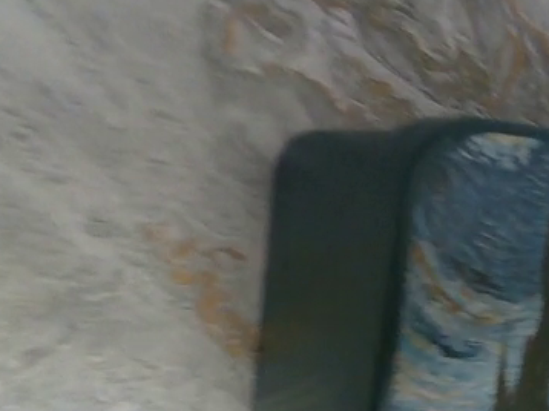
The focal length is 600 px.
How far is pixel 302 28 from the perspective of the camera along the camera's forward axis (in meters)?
0.164

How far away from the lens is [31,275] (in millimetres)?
150

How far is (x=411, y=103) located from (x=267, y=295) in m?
0.070

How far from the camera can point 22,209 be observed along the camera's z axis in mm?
148

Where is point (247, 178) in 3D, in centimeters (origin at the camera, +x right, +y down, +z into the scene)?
(-0.7, -0.7, 16.4)

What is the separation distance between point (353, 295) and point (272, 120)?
0.070 m

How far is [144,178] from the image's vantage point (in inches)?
6.14

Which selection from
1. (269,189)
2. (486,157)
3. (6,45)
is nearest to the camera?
(486,157)

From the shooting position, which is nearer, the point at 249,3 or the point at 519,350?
the point at 519,350

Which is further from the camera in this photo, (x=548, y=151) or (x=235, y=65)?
(x=235, y=65)

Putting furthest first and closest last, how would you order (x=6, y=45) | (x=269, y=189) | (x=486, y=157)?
(x=269, y=189) > (x=6, y=45) > (x=486, y=157)

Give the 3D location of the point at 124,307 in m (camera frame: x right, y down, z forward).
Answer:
(-0.038, 0.027, 0.158)

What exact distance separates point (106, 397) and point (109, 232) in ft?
0.144

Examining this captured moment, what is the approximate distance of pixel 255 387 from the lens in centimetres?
17.0

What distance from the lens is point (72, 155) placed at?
0.493 ft

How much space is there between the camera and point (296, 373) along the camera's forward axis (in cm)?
13.5

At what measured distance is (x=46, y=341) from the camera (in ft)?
0.501

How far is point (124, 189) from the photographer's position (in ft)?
0.508

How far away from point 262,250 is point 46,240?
0.055 metres

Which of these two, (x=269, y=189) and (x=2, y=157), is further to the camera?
(x=269, y=189)

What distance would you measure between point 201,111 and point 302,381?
2.87 inches

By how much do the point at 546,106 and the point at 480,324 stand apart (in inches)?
4.63

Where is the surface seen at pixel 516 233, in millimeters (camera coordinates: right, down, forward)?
(42, 5, 102)
